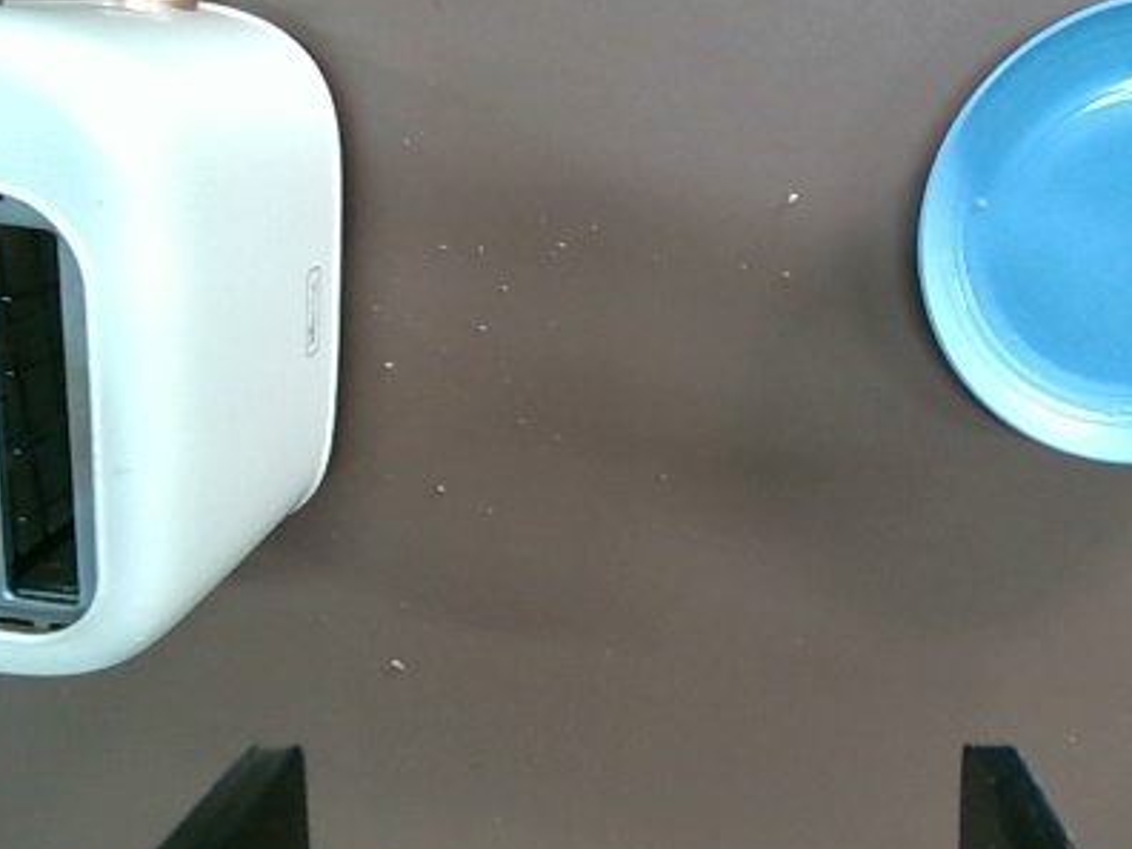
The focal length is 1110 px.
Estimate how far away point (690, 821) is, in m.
0.575
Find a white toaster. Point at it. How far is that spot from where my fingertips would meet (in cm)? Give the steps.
Where the fingertips would meet: at (637, 767), depth ~ 16.4 cm
White toaster: at (115, 158), depth ~ 32.5 cm
Ahead = object depth - fingertip depth = 32.5 - 16.4 = 16.1 cm
Right of the fingertips ~ -16.5 cm
Down from the fingertips ~ -11.8 cm
Straight-line distance = sqrt(ahead**2 + right**2 + down**2) = sqrt(16.1**2 + (-16.5)**2 + (-11.8)**2) = 25.9 cm
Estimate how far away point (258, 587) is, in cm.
54.7
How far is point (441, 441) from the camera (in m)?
0.520
